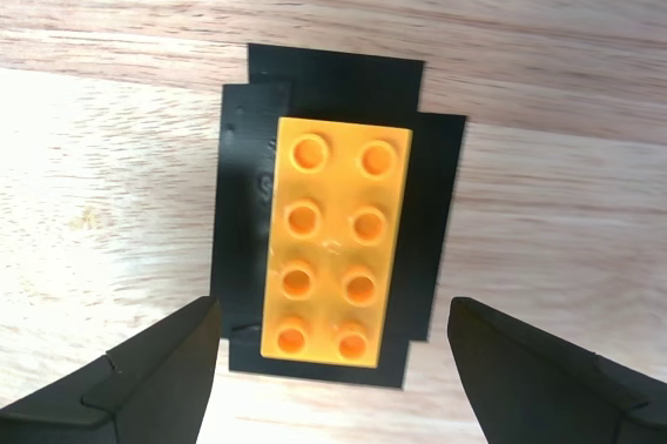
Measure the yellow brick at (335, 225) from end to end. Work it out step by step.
True size ≈ 6.5 cm
Edge pixels: (324, 362), (345, 123)
Apparent size = √((345 − 324)² + (362 − 123)²) = 240 px
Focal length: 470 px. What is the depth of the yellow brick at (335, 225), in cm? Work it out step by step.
Distance = focal length × true size / apparent size = 470 × 6.5 / 240 = 12.7 cm
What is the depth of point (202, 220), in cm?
14.5
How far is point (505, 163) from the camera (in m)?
0.138
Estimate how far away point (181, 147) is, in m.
0.140
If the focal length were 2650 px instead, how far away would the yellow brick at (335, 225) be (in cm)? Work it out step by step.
Distance = focal length × true size / apparent size = 2650 × 6.5 / 240 = 71.8 cm
